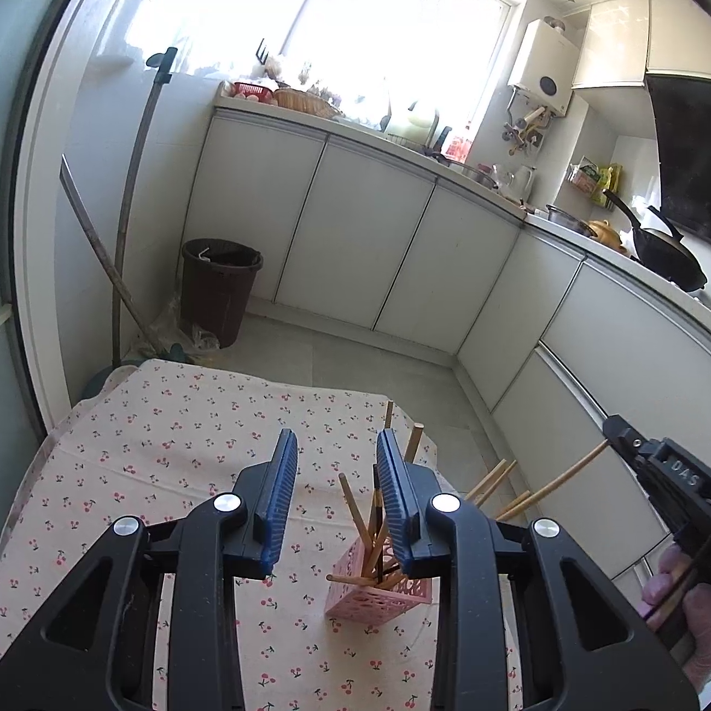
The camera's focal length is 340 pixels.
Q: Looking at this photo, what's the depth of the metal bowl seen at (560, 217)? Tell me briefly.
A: It's about 100.1 cm away.
